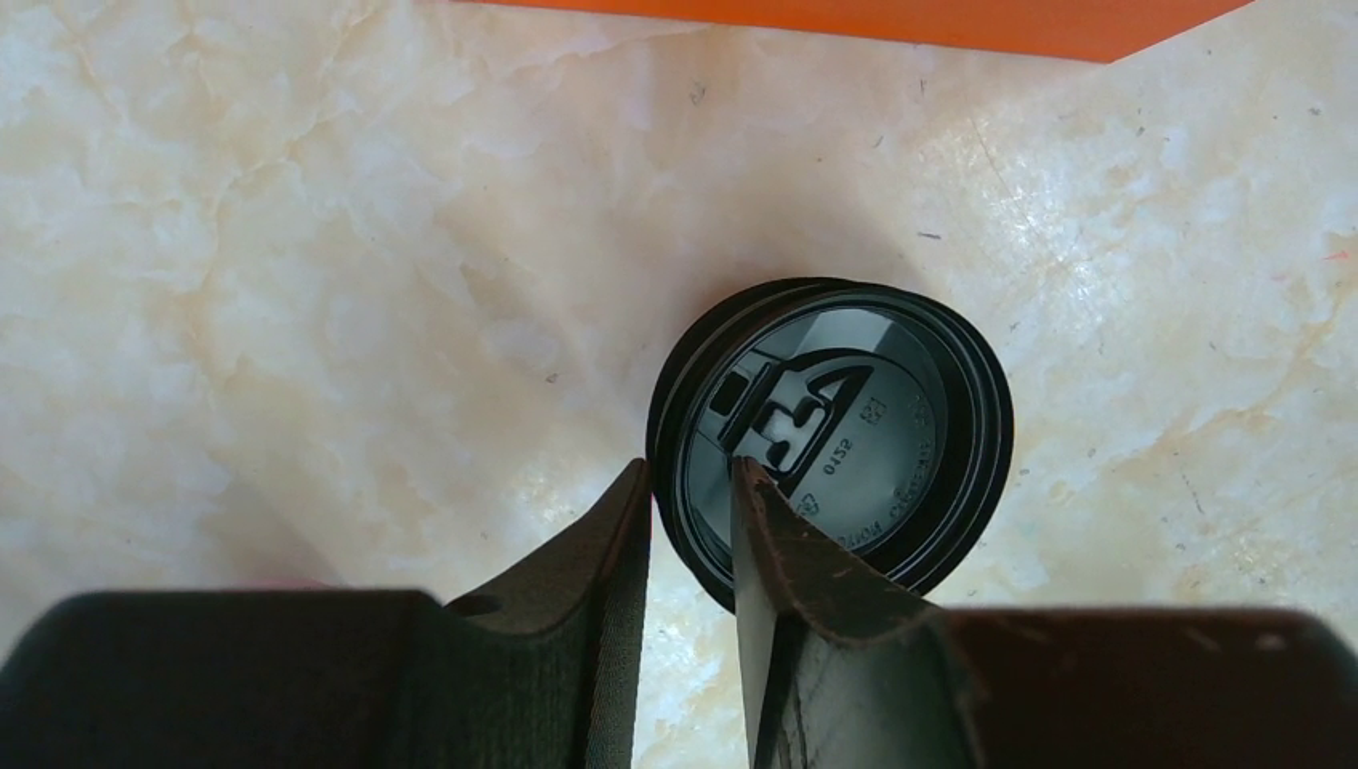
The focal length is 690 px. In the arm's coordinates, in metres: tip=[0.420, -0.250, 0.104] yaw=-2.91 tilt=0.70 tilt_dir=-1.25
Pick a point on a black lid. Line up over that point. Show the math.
Black lid: pixel (831, 377)
Going straight down, the gripper lands at: (695, 452)
Gap right in the image: about 0.034 m
Gap up in the image: about 0.017 m
Image right, in the arm's axes = (cos(yaw), sin(yaw)) = (cos(-2.91), sin(-2.91)) = (-0.973, -0.230)
Image up, in the arm's axes = (-sin(yaw), cos(yaw)) = (0.230, -0.973)
Move = gap right * image right + gap up * image up = 0.034 * (-0.973, -0.230) + 0.017 * (0.230, -0.973) = (-0.029, -0.024) m
Goal = tip + move = (0.420, -0.250) + (-0.029, -0.024) = (0.391, -0.274) m
Length of the move = sqrt((-0.029)^2 + (-0.024)^2) = 0.038 m
Already lined up (within 0.02 m)? 0.038 >= 0.02, so no
